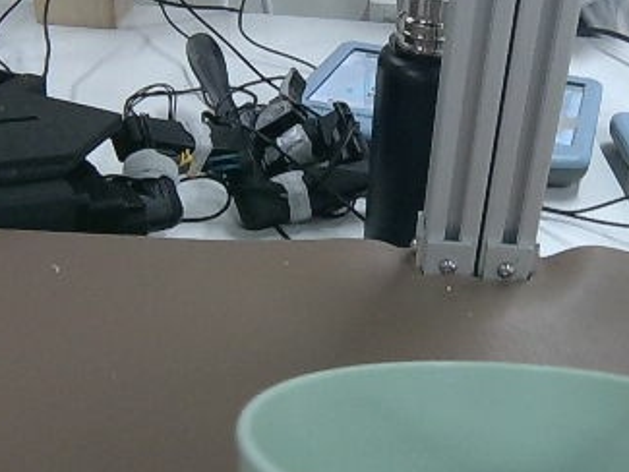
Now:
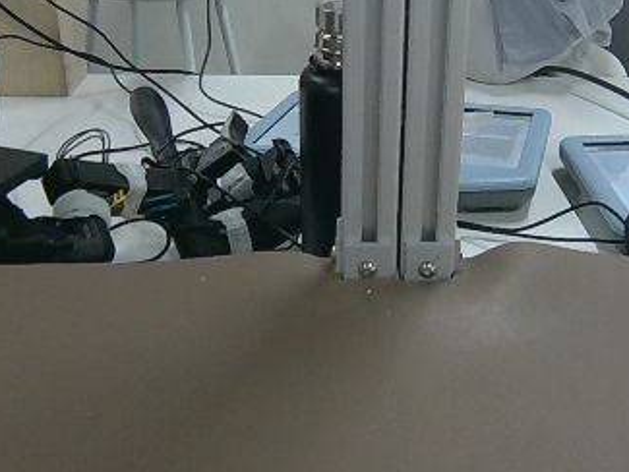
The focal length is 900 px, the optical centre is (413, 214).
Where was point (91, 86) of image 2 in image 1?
[138, 18]
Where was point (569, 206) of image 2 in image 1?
[624, 192]
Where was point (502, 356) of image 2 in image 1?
[580, 368]
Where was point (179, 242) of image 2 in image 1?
[240, 202]
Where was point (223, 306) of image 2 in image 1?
[308, 295]
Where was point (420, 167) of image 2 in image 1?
[511, 173]
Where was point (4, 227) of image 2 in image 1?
[86, 191]
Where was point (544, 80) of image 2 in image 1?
[588, 41]
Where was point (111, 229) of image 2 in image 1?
[177, 188]
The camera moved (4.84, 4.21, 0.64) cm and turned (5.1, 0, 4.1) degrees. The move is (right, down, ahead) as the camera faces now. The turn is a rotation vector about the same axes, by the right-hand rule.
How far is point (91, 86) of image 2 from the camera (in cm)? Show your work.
Match in image 1: (138, 18)
Lens distortion: small
Without the rotation = (138, 18) rotated by (-5.1, 0, -4.1) degrees = (132, 120)
Disparity in x = 132 - 91 = 41 px
Pixels from centre = 132 - 413 = -281 px
Depth = (focal length · move right - pixels from centre · move ahead) / disparity = (900 · 4.84 - (-281) · 0.64) / 41 = (4356 - (-179.84)) / 41 = 4535.84 / 41 = 110.6 cm
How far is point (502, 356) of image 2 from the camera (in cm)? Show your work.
Match in image 1: (580, 368)
Lens distortion: small
Without the rotation = (580, 368) rotated by (-5.1, 0, -4.1) degrees = (597, 439)
Disparity in x = 597 - 502 = 95 px
Pixels from centre = 597 - 413 = 184 px
Depth = (focal length · move right - pixels from centre · move ahead) / disparity = (900 · 4.84 - 184 · 0.64) / 95 = (4356 - 117.76) / 95 = 4238.24 / 95 = 44.6 cm
